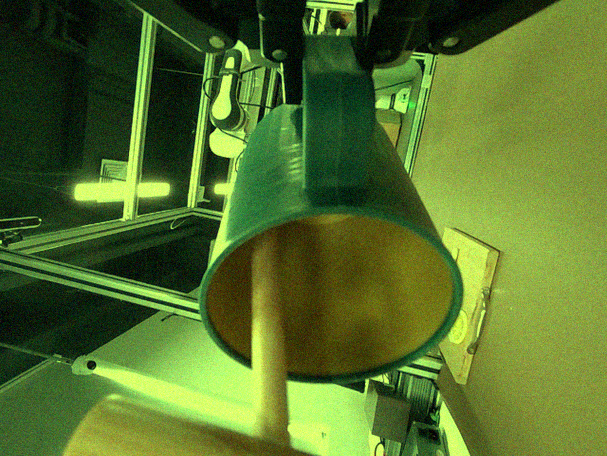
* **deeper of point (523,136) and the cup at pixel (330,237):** Point (523,136).
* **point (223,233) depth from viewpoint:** 11 cm.
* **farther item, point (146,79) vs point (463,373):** Point (146,79).
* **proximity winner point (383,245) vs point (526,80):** Point (383,245).
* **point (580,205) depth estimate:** 40 cm.
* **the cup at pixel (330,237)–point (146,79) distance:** 143 cm.
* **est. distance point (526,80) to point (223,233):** 70 cm.
